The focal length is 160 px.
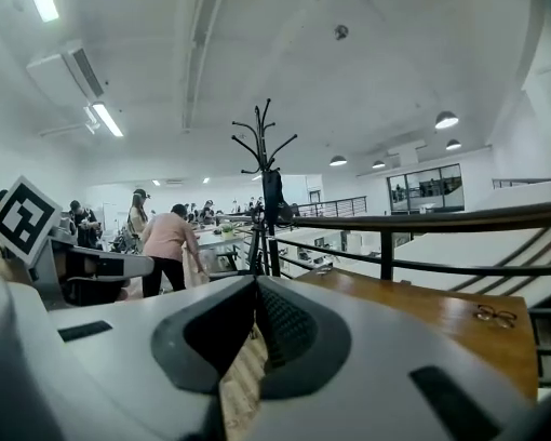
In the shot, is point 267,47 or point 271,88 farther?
point 271,88

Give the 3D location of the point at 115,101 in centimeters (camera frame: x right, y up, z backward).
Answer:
(-307.8, 223.3, -174.4)

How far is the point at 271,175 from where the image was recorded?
82.5 cm

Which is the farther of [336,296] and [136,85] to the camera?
[136,85]

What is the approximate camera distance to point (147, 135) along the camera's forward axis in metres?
3.157

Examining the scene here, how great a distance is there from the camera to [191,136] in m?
3.663

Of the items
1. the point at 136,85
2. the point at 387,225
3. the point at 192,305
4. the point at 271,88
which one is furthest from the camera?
the point at 271,88

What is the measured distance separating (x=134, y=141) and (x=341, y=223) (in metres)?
5.018

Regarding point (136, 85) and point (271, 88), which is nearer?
point (136, 85)

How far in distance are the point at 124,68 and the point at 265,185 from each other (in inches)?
123.51

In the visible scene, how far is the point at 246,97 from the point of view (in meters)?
2.962

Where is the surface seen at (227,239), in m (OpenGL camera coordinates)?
(-0.648, -0.267, -2.170)

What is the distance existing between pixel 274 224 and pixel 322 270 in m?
0.397

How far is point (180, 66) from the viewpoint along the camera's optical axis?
5.333ft

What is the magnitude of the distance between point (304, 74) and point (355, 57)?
3.469 ft

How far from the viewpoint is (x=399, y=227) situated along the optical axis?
70.3 centimetres

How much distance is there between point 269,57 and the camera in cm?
199.2

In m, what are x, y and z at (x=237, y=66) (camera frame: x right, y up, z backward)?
(-0.608, 2.679, -2.062)

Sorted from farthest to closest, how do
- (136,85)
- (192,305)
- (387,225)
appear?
1. (136,85)
2. (387,225)
3. (192,305)

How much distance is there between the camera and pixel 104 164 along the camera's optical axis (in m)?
2.825

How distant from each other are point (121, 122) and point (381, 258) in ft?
16.442

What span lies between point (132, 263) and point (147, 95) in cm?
380.9

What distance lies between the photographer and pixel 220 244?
6.676 feet
